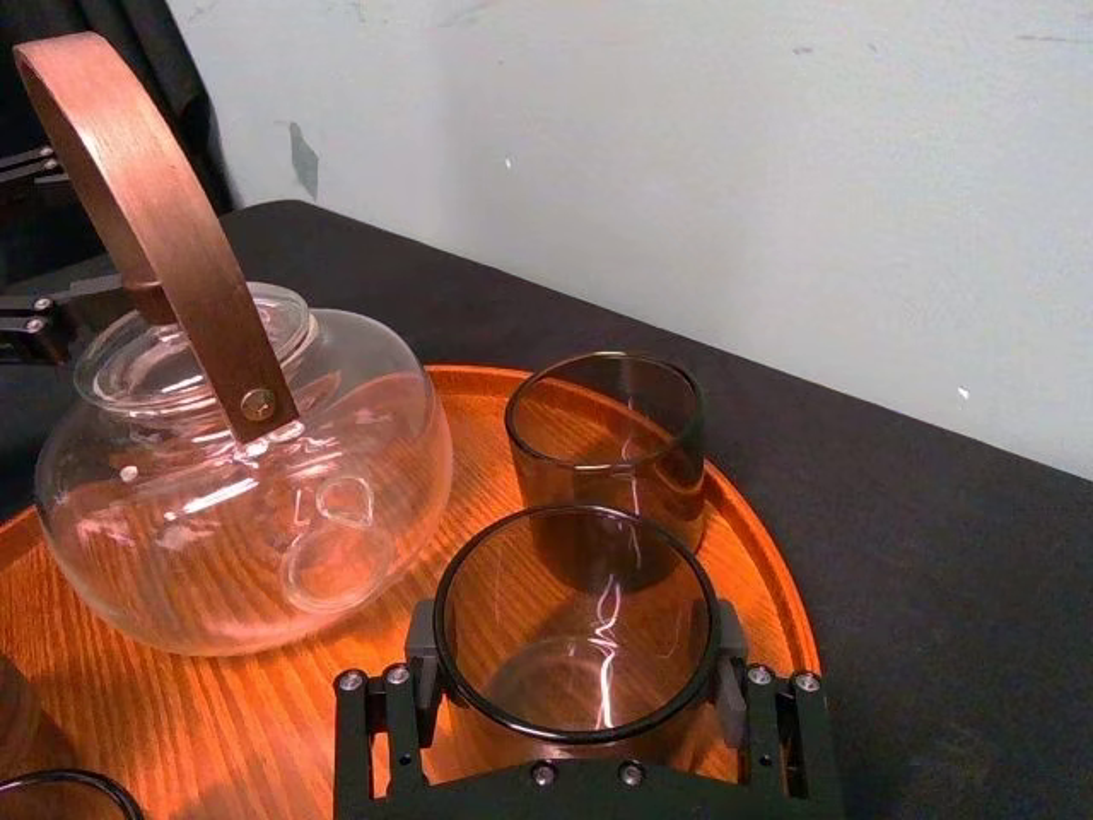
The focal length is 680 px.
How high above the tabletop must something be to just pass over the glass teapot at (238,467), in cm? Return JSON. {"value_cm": 18.2}
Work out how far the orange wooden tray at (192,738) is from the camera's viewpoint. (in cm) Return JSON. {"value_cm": 21.0}
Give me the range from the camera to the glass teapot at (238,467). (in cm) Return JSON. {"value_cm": 19.7}
